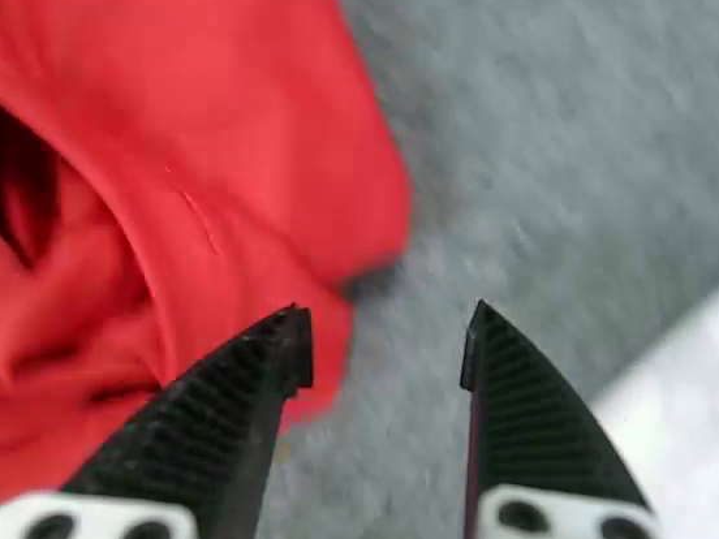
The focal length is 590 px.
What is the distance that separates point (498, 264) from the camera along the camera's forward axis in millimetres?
247

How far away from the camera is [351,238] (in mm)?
233

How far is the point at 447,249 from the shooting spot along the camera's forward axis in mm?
244

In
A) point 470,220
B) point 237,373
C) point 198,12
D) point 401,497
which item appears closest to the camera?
point 237,373

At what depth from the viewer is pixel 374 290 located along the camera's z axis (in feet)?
0.809

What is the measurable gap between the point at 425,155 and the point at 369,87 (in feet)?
0.113

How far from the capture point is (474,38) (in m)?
0.224

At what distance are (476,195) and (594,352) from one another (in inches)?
3.49

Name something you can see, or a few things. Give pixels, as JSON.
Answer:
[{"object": "red shirt", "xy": [133, 203]}]

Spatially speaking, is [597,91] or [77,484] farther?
[597,91]

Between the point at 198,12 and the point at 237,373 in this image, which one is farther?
the point at 198,12

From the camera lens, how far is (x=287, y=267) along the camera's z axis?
0.728 ft

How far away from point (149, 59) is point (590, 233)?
0.612 feet

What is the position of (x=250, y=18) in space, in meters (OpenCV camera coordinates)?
(-0.039, -0.091, 0.210)

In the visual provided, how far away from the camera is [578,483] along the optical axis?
0.085 m

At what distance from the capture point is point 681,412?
0.272 m

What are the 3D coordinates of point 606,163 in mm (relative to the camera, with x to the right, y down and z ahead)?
(99, -43, 239)

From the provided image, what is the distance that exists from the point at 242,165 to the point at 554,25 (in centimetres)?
13.0
